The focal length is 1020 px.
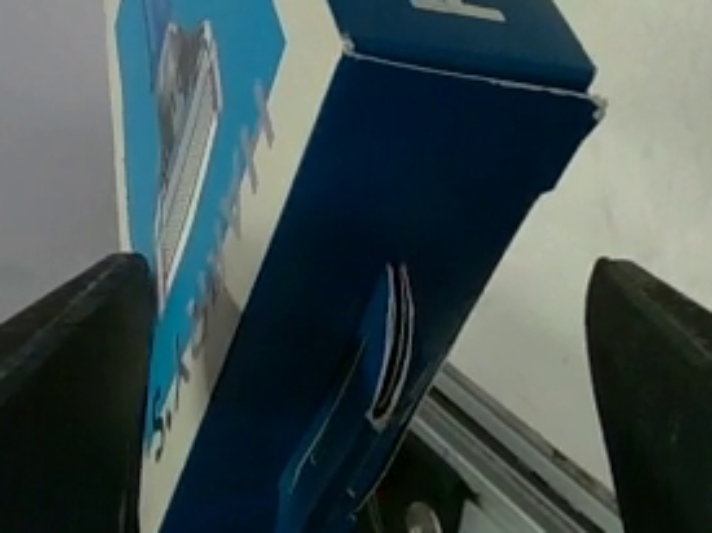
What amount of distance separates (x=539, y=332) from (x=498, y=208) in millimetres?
367

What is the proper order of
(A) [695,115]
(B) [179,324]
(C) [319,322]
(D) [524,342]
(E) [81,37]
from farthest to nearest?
1. (E) [81,37]
2. (D) [524,342]
3. (A) [695,115]
4. (B) [179,324]
5. (C) [319,322]

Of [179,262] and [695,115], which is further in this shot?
[695,115]

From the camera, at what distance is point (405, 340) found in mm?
134

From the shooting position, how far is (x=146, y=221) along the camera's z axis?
19.5cm

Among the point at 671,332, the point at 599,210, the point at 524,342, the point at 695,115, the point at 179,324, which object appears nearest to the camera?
the point at 671,332

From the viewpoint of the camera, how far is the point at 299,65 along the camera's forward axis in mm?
117

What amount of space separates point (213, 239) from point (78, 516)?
44 mm

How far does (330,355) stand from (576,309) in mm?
337

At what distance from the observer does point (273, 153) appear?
4.92 inches

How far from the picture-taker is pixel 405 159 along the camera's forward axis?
11.8 cm

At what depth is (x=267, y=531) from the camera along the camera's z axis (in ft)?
0.568

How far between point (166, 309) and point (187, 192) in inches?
0.78

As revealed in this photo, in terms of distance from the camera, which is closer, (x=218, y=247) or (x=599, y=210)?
(x=218, y=247)

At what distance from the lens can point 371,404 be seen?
0.140m

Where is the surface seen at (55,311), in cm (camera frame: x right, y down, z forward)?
(-3.5, 0.5, 11.9)

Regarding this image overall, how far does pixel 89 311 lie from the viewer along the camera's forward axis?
12.1cm

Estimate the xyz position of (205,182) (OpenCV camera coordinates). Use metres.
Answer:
(-0.023, -0.013, 0.154)

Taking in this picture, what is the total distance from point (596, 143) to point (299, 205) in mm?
344

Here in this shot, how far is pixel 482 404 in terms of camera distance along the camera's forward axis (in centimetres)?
52.6

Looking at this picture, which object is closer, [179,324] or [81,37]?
[179,324]

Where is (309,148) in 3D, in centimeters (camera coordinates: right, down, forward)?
(-0.5, -1.3, 11.4)

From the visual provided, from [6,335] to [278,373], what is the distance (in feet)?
0.139
